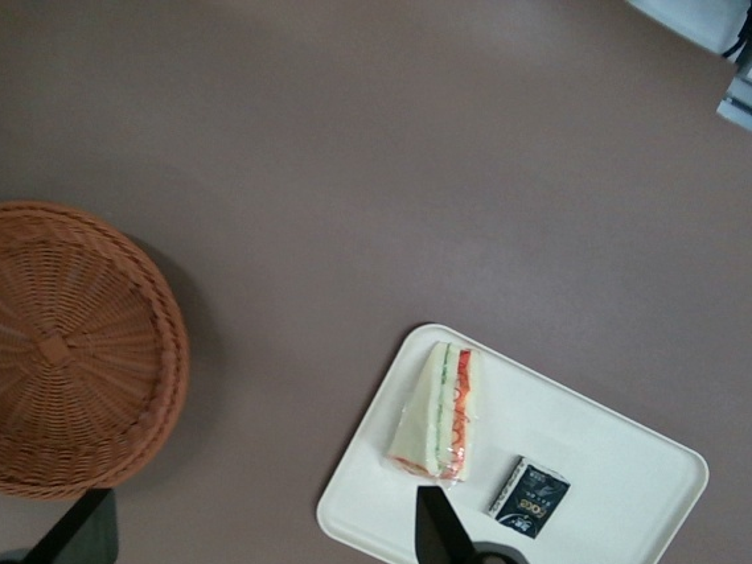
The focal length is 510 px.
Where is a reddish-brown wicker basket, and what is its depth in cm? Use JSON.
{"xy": [40, 344], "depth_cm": 52.8}
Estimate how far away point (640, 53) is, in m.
0.505
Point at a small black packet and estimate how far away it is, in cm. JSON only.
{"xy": [530, 493], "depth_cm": 54.5}
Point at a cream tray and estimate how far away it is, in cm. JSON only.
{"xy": [620, 507], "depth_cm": 57.2}
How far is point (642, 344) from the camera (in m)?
0.547
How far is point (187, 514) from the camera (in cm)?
57.0
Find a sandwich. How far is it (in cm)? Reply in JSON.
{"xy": [438, 414], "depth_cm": 49.2}
